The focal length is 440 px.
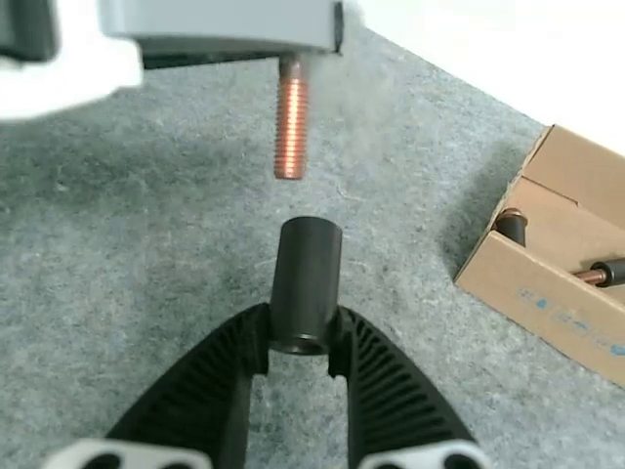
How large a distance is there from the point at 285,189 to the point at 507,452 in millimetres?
203

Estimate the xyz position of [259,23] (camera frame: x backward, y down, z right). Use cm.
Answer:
(-9.1, -4.3, -1.3)

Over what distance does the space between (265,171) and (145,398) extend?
9.59 inches

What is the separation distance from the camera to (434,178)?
1.146 ft

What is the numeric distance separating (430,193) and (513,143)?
0.13 m

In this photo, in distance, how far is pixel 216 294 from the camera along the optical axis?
24.3 cm

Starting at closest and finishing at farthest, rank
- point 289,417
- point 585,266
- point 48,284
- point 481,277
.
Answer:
point 289,417, point 48,284, point 481,277, point 585,266

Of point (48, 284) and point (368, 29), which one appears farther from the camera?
point (368, 29)

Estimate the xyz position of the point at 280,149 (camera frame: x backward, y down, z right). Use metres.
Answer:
(-0.127, -0.025, -0.013)

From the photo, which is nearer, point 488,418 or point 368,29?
point 488,418

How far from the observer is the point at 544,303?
24.9 centimetres

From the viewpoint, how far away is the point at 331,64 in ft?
1.43

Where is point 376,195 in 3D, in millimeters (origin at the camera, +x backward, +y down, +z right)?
(-321, -28, 38)

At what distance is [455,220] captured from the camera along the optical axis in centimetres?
32.1

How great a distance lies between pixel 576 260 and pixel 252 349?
286mm

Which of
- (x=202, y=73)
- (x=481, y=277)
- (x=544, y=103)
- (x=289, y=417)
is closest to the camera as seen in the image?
(x=289, y=417)

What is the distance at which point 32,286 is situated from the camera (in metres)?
0.23

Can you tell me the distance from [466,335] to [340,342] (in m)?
0.16

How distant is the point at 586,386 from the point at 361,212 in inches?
6.63

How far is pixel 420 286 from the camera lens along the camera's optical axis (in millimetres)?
273

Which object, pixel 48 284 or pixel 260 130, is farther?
pixel 260 130

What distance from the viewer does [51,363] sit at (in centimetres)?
20.4

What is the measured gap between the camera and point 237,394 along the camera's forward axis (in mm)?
93
